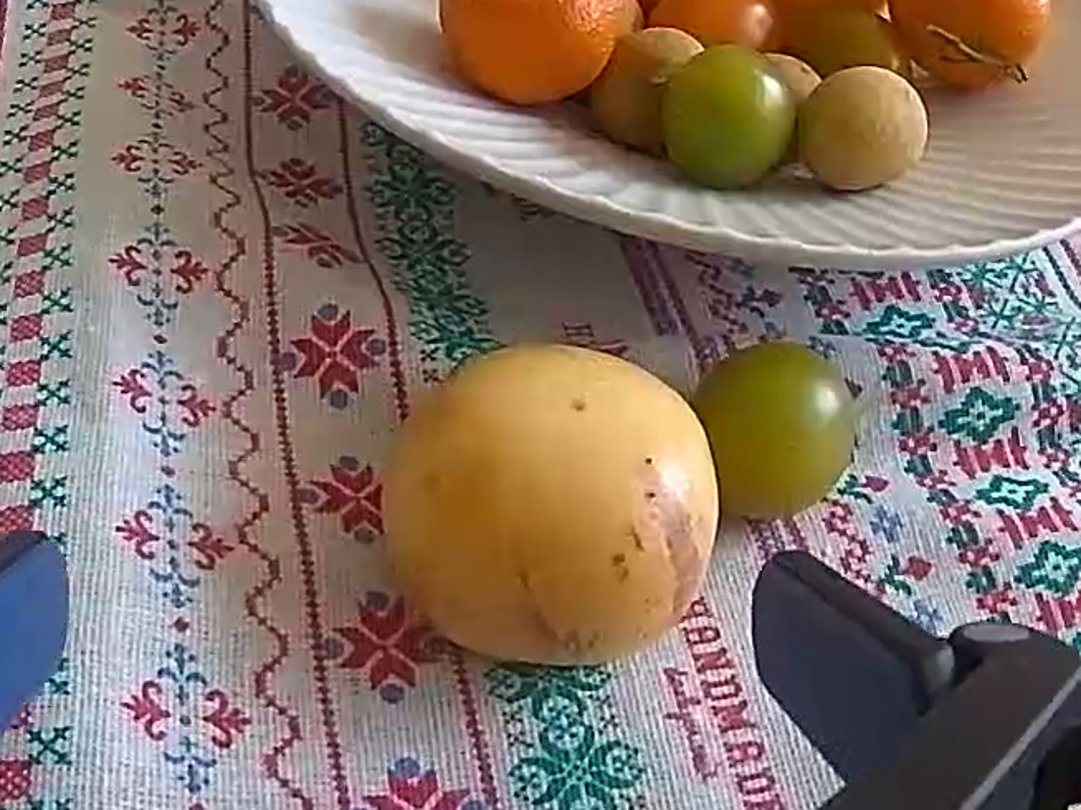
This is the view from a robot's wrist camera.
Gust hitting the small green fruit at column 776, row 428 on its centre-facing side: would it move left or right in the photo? right
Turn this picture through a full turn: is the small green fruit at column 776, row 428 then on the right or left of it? right
